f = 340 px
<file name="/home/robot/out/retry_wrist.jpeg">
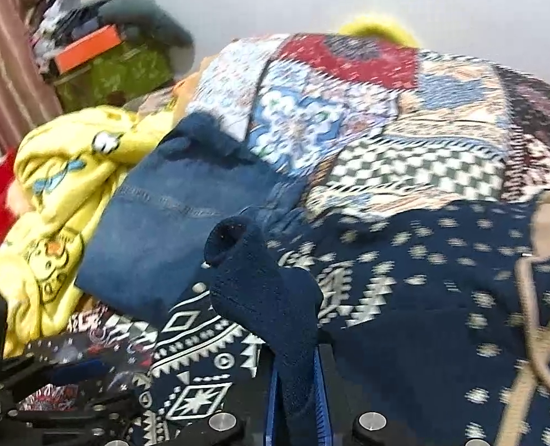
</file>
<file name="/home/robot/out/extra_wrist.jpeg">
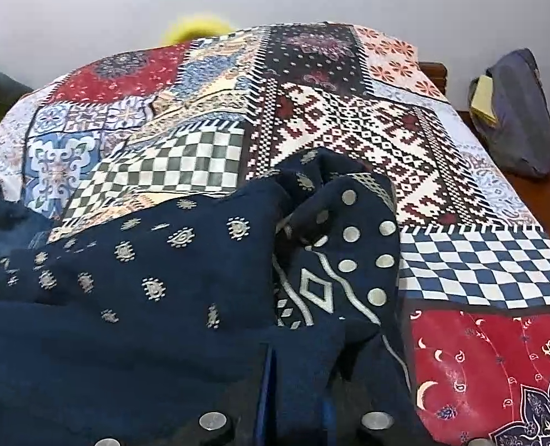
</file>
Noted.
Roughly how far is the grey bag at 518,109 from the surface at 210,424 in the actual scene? 127.6 cm
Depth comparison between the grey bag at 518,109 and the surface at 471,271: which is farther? The grey bag at 518,109
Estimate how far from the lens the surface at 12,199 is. 39.3 cm
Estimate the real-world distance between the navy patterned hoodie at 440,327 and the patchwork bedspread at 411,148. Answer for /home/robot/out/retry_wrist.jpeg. 26.0 cm
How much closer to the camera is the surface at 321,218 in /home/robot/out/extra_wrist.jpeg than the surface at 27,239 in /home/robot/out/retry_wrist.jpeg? 24.7 cm
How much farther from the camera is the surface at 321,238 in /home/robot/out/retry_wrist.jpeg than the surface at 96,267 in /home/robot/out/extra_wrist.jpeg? 11.1 cm
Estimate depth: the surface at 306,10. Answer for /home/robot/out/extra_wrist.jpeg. 102.3 cm
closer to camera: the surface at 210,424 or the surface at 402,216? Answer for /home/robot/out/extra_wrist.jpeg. The surface at 210,424
